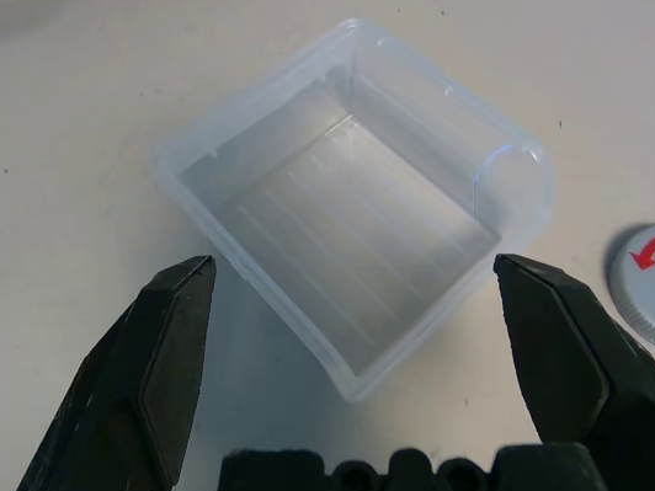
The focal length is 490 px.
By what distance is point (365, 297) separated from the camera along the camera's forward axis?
0.19 meters

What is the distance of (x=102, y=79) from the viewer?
0.25m

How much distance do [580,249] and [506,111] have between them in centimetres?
7.6

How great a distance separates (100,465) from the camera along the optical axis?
72 millimetres

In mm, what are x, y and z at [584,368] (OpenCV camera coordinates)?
(45, 22, 86)

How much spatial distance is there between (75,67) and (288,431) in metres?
0.22

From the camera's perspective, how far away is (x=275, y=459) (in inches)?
2.52

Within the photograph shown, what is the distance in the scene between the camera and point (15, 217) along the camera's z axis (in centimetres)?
21.5

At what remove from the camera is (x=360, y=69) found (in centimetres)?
24.2

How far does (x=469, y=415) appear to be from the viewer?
0.17m

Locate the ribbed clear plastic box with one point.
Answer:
[350,219]

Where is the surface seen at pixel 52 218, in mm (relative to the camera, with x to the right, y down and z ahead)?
(-124, -12, 214)

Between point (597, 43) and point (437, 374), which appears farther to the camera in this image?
point (597, 43)

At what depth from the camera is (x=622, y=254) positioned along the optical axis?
18.4 centimetres

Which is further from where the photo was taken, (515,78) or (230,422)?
(515,78)

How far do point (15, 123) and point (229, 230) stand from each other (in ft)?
0.43

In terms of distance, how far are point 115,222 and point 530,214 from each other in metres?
0.18

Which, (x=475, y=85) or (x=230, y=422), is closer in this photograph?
(x=230, y=422)
